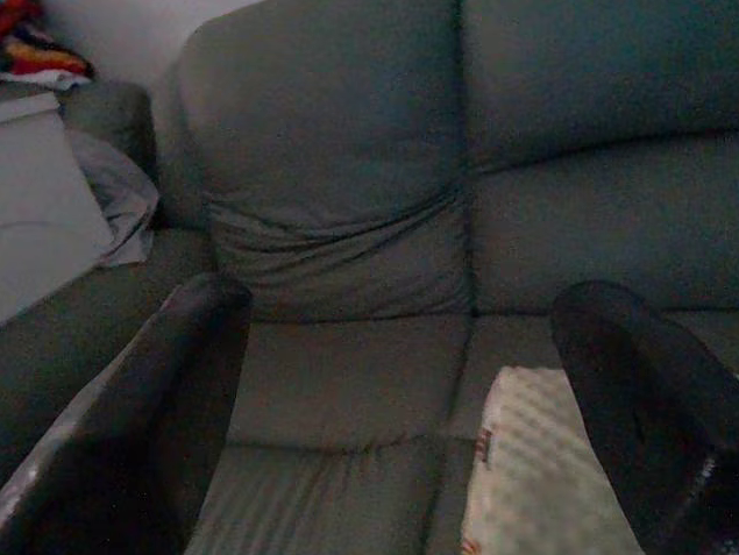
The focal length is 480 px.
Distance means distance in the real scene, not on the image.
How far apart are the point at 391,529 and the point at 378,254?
16.64 inches

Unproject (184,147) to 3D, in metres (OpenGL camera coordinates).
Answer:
(-0.347, 0.245, -0.889)

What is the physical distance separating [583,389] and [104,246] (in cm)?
94.4

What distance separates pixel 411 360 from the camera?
73.1 centimetres

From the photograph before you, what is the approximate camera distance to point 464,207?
2.497ft

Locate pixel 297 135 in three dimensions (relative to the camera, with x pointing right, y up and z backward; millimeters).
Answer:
(-115, 227, -756)

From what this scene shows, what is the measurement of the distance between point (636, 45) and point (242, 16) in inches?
24.37

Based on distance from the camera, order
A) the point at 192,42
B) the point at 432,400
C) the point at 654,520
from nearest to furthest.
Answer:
1. the point at 654,520
2. the point at 432,400
3. the point at 192,42

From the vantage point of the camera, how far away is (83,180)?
2.797ft

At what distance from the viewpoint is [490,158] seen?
725mm

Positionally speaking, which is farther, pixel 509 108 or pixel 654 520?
pixel 509 108

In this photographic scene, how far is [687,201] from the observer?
0.630 metres

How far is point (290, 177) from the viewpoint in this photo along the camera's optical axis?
78.3cm

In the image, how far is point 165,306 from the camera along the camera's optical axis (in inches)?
3.32

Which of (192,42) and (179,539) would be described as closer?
(179,539)

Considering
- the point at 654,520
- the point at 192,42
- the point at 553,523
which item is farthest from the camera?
the point at 192,42

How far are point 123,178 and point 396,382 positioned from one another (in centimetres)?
69.0

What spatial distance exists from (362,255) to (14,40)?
1.044 metres

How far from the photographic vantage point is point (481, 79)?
27.27 inches

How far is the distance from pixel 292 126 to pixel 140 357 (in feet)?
2.417

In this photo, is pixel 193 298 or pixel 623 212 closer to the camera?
pixel 193 298

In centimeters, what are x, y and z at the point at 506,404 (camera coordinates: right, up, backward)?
(14.1, -13.0, -48.5)

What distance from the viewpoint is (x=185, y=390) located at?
0.219 feet
